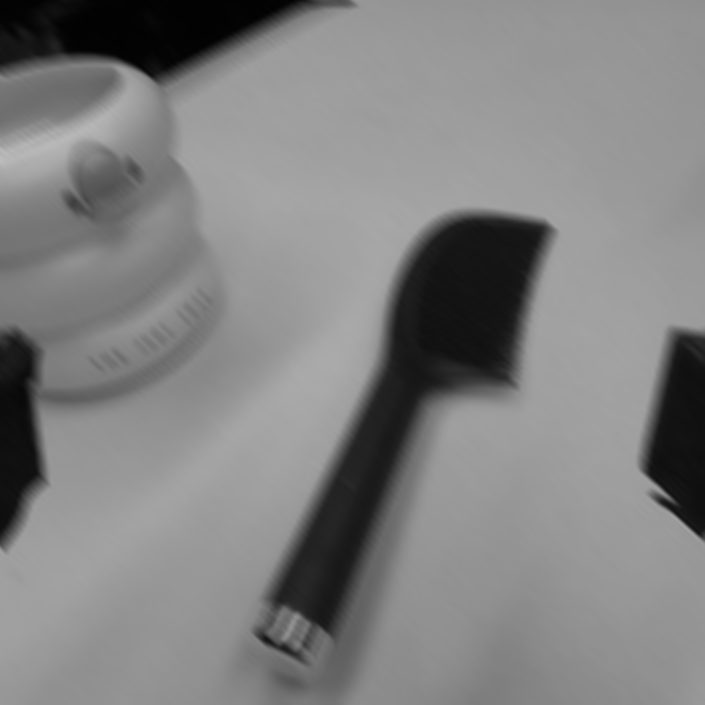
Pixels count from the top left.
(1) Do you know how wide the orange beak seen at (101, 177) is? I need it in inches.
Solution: My estimate is 0.6 in.
